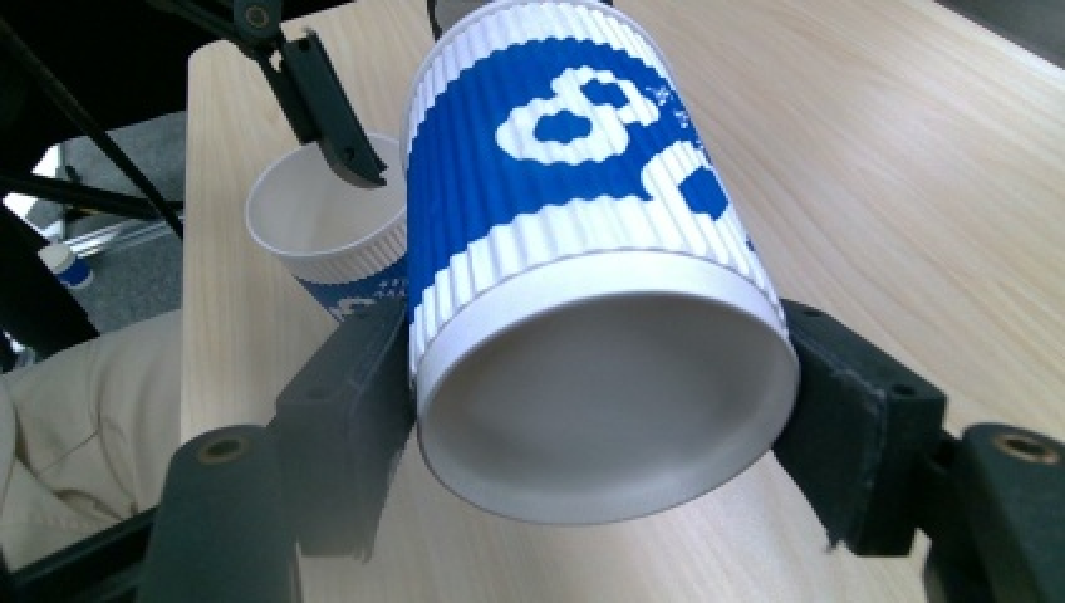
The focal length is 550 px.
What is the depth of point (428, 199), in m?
0.09
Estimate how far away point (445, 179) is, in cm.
8.4
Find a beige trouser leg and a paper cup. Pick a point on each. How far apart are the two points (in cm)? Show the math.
Beige trouser leg: at (94, 398), depth ~ 38.5 cm
Paper cup: at (604, 365), depth ~ 7.9 cm
Difference across the image ~ 32.8 cm
Depth difference = 38.5 - 7.9 = 30.6 cm
Total distance = sqrt(difference across the image**2 + depth difference**2) = sqrt(32.8**2 + 30.6**2) = 44.9 cm
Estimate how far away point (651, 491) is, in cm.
9.1
